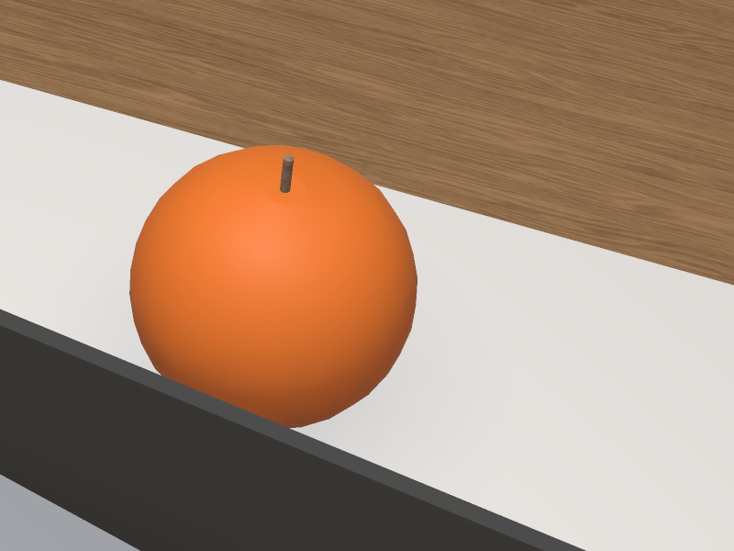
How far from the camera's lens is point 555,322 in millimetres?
554

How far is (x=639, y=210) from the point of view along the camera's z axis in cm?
158.7

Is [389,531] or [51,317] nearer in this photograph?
[389,531]

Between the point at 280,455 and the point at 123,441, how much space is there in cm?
4.0

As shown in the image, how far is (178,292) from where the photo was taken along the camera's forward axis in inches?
18.73

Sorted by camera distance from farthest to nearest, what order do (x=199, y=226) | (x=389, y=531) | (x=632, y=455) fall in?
(x=632, y=455), (x=199, y=226), (x=389, y=531)

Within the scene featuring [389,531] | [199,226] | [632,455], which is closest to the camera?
[389,531]

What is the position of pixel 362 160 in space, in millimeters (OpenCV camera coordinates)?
(-3, -92, 1592)

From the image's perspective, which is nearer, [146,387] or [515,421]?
[146,387]

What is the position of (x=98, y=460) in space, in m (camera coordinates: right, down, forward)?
(-0.060, 0.041, 0.445)

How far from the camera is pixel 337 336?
1.557 ft

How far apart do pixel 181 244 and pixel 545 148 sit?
1170 millimetres

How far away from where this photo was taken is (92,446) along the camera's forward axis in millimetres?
442

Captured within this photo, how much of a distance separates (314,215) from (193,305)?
0.118 ft

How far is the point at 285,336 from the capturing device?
471 millimetres

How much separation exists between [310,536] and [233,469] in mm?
22

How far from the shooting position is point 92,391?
43.0 cm

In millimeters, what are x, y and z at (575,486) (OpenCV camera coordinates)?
(54, 54, 513)

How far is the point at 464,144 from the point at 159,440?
1204mm

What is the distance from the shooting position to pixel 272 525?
1.422ft

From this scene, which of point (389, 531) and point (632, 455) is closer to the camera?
point (389, 531)

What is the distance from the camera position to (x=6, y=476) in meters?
0.463

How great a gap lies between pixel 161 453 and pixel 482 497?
10.6 centimetres
